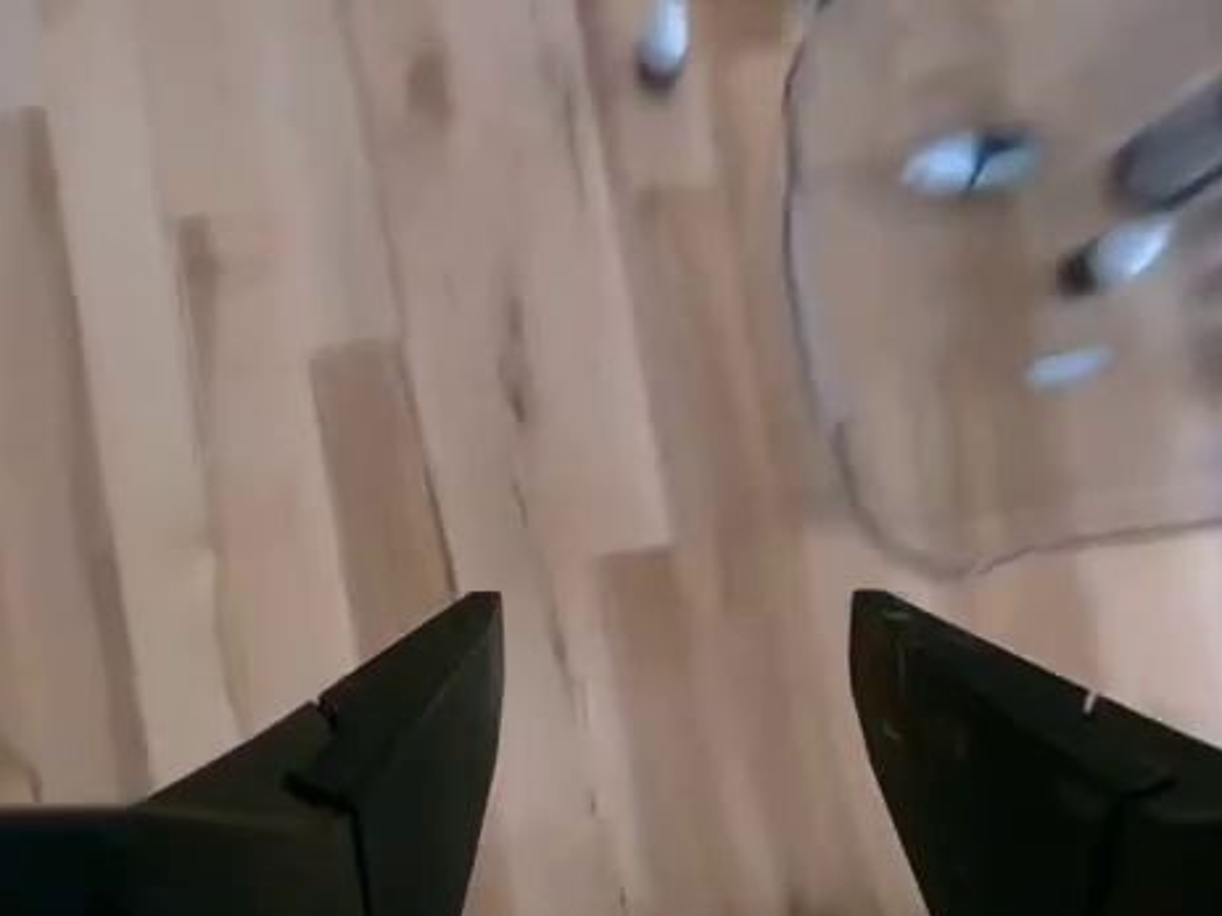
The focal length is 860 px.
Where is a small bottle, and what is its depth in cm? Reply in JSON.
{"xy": [1123, 254], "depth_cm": 31.6}
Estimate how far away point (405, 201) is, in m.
0.36
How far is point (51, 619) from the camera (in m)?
0.35
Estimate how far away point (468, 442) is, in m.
0.36
